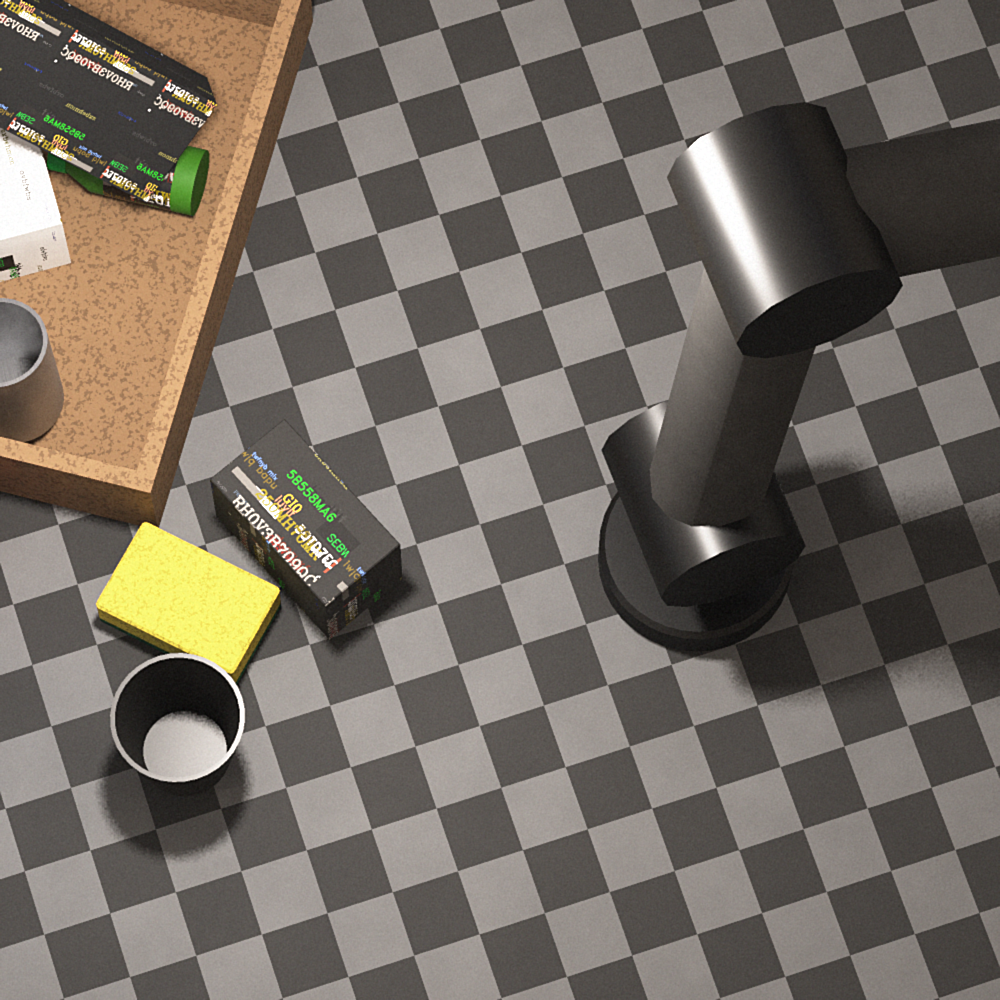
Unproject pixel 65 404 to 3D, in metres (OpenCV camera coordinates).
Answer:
(-0.301, -0.066, 3.113)

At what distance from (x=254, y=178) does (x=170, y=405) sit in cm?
19.2

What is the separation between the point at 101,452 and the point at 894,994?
0.659 m

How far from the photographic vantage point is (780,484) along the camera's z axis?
3097mm

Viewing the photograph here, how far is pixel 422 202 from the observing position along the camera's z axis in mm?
3169

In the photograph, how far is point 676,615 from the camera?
9.932 feet

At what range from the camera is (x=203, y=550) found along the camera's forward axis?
119.97 inches

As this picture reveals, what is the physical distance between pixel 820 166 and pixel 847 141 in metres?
0.657

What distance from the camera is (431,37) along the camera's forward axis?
321.2 cm

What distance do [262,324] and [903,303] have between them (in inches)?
17.67

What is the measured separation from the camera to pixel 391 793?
3.021 m

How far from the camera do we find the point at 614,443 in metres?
2.947

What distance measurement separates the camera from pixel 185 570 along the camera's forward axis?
304.0 cm

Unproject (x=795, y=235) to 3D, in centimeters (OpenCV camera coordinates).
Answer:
(16.6, -14.8, 251.4)
